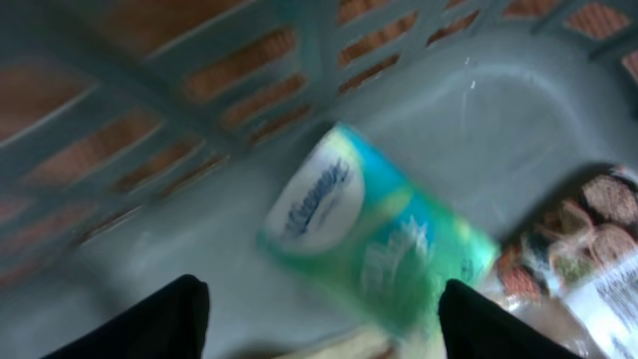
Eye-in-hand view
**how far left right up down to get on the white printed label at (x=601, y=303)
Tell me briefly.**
About 10 centimeters right and 1 centimeter down.

